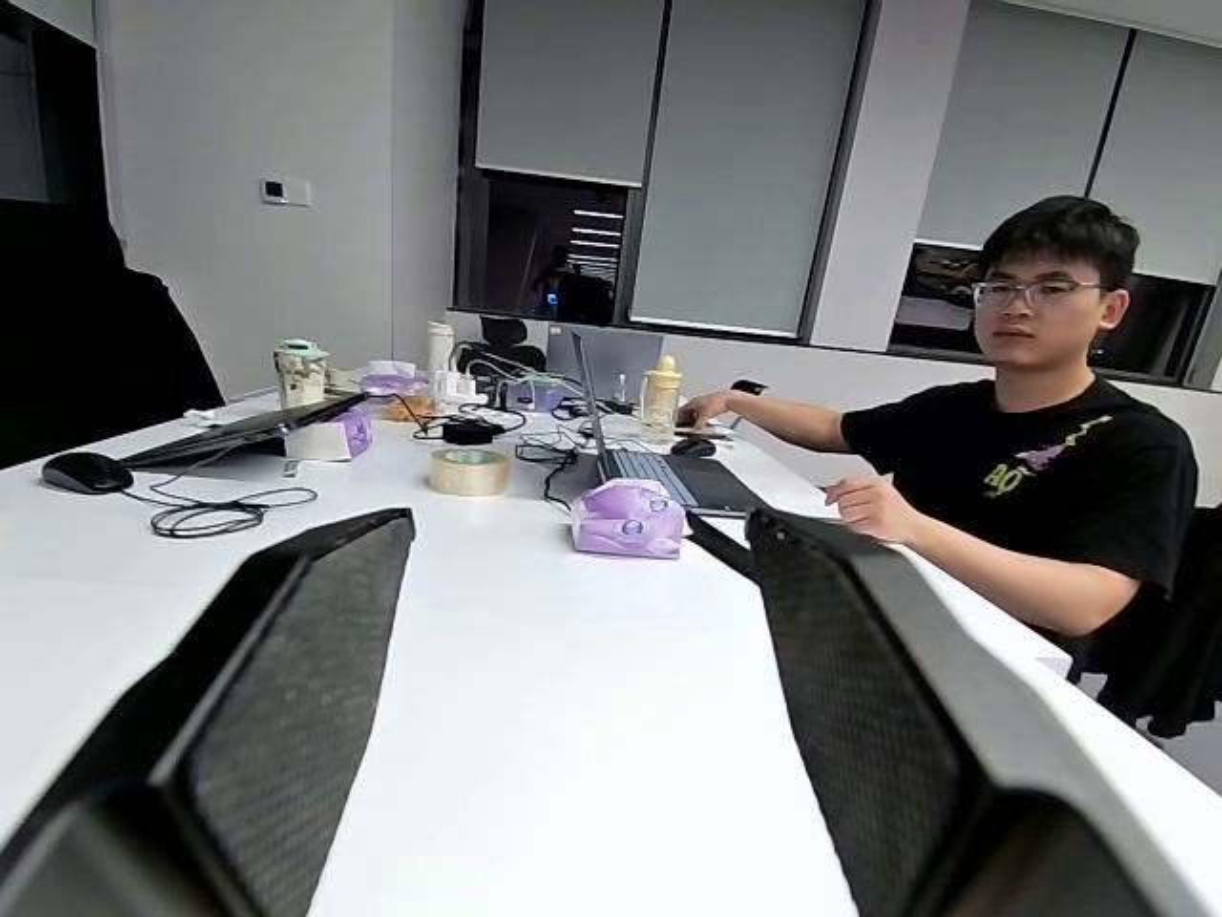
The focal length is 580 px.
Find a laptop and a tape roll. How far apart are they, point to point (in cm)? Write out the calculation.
Laptop: pixel (701, 486), depth ≈ 90.1 cm
Tape roll: pixel (464, 472), depth ≈ 77.8 cm
Gap across the image ≈ 34.2 cm
Depth gap = 90.1 − 77.8 = 12.3 cm
Distance = √(gap across the image² + depth gap²) = √(34.2² + 12.3²) = 36.3 cm
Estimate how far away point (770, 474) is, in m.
1.05
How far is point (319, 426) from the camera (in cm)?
84.5
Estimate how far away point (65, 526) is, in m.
0.57
